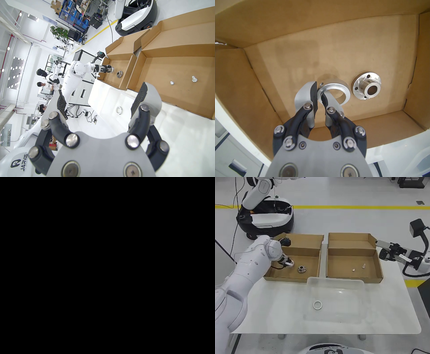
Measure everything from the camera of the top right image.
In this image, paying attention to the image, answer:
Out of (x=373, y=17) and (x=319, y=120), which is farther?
(x=319, y=120)

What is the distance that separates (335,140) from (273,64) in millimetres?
140

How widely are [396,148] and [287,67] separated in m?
0.287

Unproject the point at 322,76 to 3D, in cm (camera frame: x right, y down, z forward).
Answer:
(0.4, -2.3, 14.5)

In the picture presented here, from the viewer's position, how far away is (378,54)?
0.133 metres

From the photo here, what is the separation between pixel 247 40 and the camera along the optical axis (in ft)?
0.337

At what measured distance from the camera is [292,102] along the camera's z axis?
16.3 centimetres

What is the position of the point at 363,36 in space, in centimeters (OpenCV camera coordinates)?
(6.8, -8.3, 12.1)

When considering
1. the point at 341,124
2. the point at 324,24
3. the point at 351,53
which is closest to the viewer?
the point at 341,124

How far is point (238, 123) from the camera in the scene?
0.100 meters

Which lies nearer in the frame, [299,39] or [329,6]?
[329,6]

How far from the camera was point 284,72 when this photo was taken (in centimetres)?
13.8

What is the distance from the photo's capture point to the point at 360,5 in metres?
0.082

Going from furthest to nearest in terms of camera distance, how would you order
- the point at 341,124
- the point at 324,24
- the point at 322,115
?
1. the point at 322,115
2. the point at 324,24
3. the point at 341,124

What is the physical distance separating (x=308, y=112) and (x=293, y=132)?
24 millimetres

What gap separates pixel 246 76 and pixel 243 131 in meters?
0.081

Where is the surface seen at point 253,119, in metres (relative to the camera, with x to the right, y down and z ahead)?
(-0.104, 0.047, 0.120)

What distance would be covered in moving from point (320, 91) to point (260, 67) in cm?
10.9

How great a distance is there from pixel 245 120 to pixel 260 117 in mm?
24

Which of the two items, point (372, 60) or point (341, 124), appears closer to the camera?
point (341, 124)

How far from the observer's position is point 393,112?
187 mm

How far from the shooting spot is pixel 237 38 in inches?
3.66

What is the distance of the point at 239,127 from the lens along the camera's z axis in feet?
0.336
